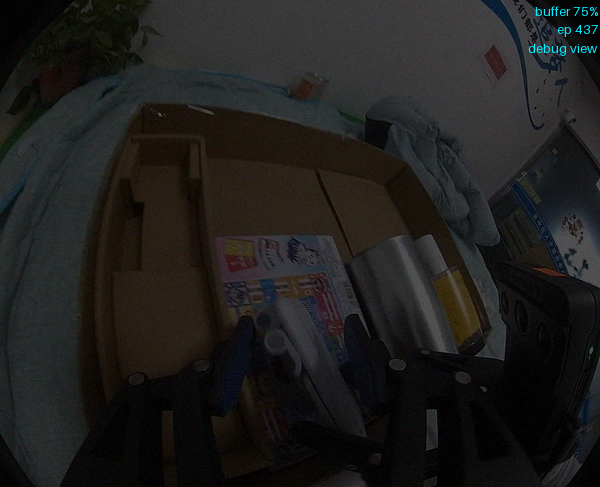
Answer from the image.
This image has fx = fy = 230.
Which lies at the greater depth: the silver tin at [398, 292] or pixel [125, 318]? silver tin at [398, 292]
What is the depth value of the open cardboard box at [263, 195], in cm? 31.4
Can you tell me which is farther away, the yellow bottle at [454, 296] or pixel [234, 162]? pixel [234, 162]
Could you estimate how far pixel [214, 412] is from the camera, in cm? 6.4
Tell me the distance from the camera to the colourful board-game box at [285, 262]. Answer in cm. 22.1
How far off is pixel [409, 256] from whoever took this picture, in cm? 22.5
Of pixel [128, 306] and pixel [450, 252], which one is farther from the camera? pixel [450, 252]
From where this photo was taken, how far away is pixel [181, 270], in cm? 16.3
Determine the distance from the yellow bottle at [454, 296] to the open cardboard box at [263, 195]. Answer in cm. 29.4
